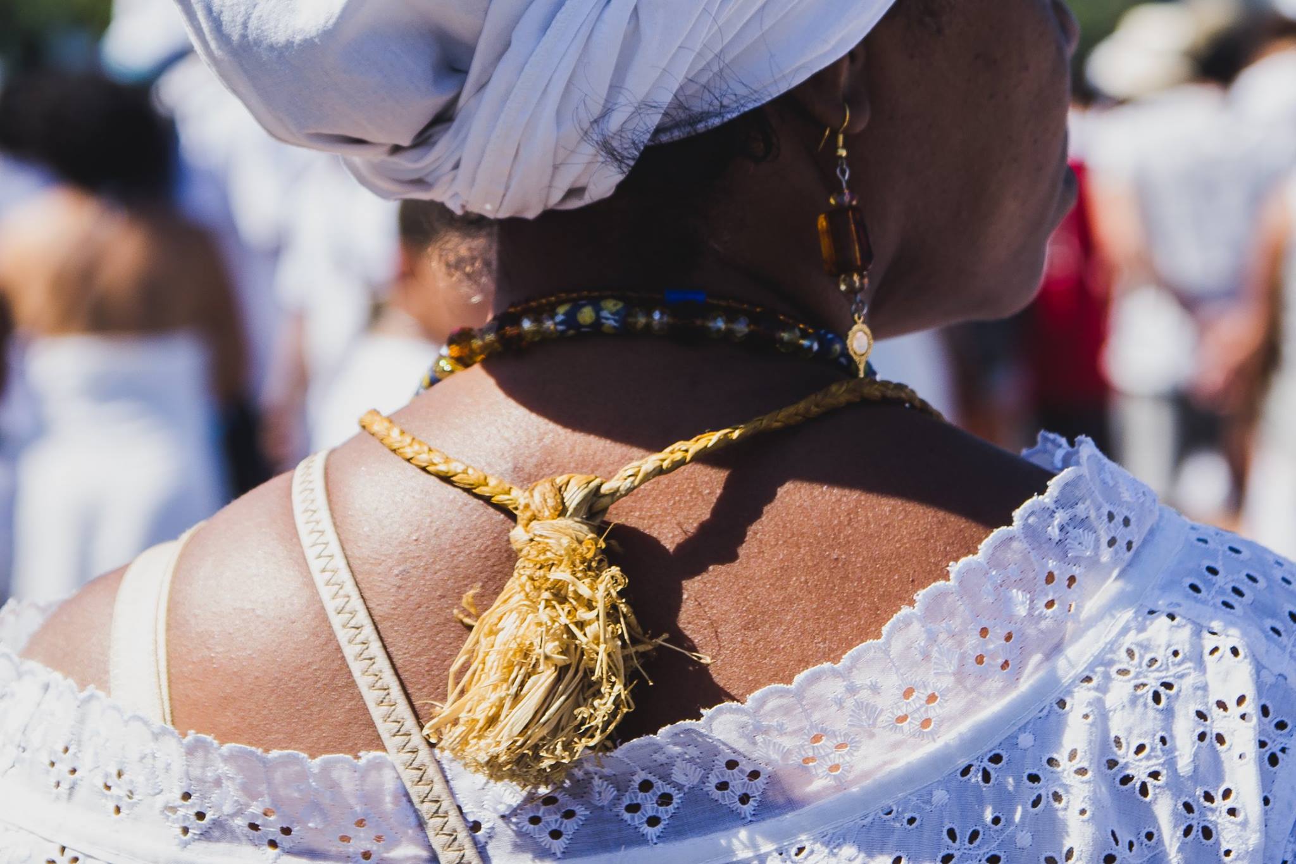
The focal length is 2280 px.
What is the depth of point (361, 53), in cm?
69.4
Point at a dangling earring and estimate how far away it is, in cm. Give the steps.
Pixel: (848, 250)
Opposite edges: (848, 105), (860, 377)
Size in pixels = sqrt((860 - 848)^2 + (377 - 105)^2) = 272 px
Real size ≈ 8.9 cm
Depth = focal length * real size / size in pixels = 2280 * 8.9 / 272 = 74.6 cm
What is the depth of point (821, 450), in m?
0.706
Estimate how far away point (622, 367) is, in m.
0.724
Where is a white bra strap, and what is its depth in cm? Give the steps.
Pixel: (143, 632)
Opposite edges: (135, 710), (153, 547)
Size in pixels = sqrt((153 - 135)^2 + (710 - 547)^2) = 164 px
Real size ≈ 5.2 cm
Depth = focal length * real size / size in pixels = 2280 * 5.2 / 164 = 72.3 cm
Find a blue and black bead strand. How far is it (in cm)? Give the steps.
Pixel: (638, 321)
Opposite edges: (447, 341), (840, 337)
Size in pixels = sqrt((840 - 447)^2 + (341 - 337)^2) = 393 px
Real size ≈ 12.6 cm
Depth = focal length * real size / size in pixels = 2280 * 12.6 / 393 = 73.1 cm
